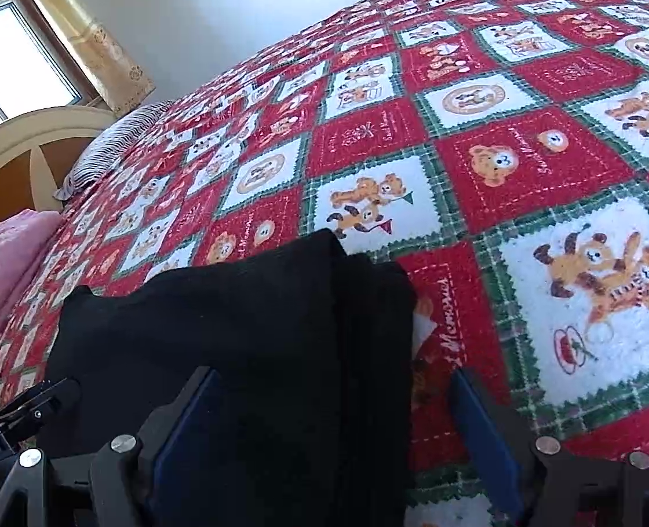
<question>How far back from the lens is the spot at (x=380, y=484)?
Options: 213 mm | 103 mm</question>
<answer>103 mm</answer>
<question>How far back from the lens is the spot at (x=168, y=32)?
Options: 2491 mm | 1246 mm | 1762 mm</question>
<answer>1762 mm</answer>
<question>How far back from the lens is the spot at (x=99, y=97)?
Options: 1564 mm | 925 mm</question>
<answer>1564 mm</answer>
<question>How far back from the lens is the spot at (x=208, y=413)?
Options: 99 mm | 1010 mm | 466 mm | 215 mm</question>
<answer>99 mm</answer>
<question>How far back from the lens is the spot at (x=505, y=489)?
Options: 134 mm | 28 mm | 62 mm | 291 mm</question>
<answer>62 mm</answer>
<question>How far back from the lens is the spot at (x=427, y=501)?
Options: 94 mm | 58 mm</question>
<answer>94 mm</answer>
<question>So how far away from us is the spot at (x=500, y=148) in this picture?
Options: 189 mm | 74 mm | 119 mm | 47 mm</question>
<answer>189 mm</answer>
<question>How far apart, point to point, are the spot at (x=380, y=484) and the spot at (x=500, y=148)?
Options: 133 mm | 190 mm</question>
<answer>190 mm</answer>
